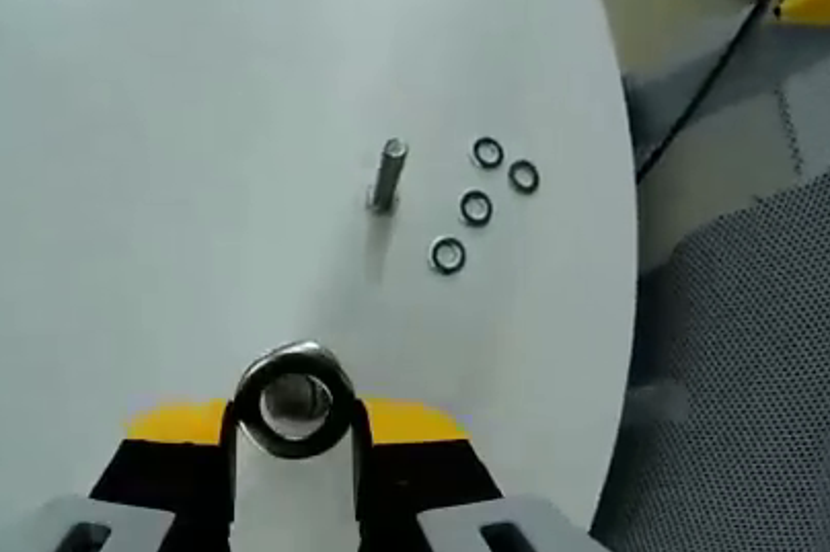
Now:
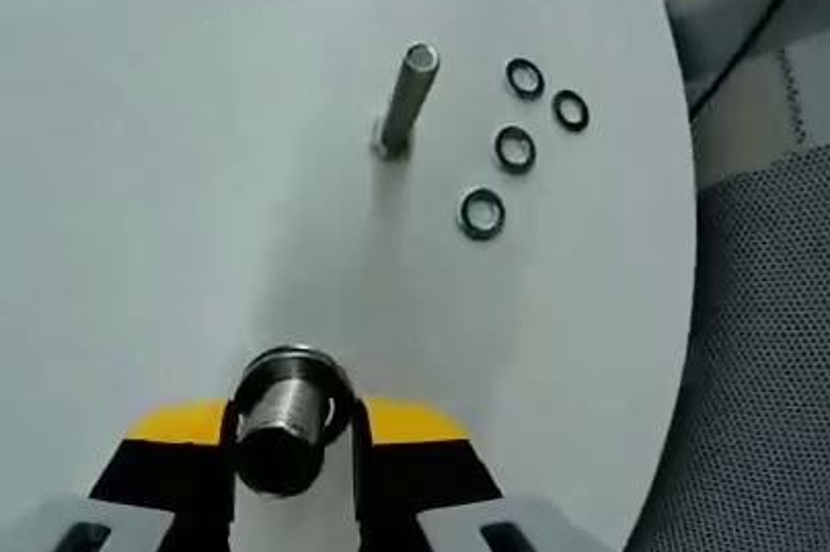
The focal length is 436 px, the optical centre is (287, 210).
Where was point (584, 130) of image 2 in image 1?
[535, 192]
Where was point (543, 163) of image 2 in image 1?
[499, 218]
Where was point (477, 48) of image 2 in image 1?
[451, 128]
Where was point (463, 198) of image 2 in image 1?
[433, 244]
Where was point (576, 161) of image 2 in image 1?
[528, 216]
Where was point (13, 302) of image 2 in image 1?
[72, 311]
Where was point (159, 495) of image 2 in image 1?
on the gripper
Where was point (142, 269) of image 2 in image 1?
[186, 290]
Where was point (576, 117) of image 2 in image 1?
[528, 182]
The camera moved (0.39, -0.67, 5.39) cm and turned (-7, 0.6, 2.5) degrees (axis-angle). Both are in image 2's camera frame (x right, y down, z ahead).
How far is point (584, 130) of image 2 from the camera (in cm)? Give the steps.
In image 1: (535, 192)
Lens distortion: too large to triangulate
Depth ≈ 15.3 cm
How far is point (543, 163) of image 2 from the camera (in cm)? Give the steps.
In image 1: (499, 218)
Lens distortion: too large to triangulate
Depth ≈ 15.2 cm
